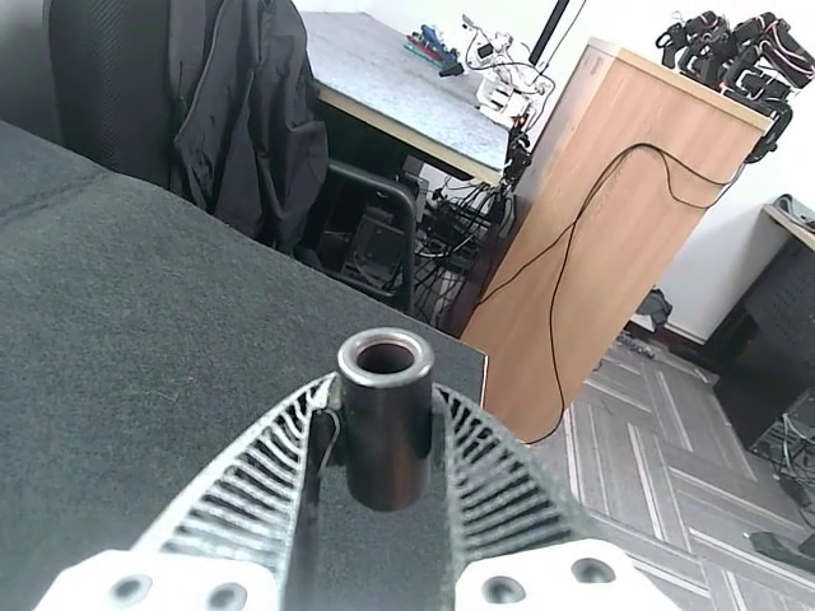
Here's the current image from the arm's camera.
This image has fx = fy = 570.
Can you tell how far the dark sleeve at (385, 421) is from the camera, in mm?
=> About 115 millimetres
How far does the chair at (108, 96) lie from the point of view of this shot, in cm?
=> About 59.3 centimetres
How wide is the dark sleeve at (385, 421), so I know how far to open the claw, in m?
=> About 0.019 metres
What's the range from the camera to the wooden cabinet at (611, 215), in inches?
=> About 53.6 inches
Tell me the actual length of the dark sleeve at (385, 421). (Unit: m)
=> About 0.043 metres
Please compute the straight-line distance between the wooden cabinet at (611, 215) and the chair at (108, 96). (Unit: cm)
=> About 109.0 centimetres
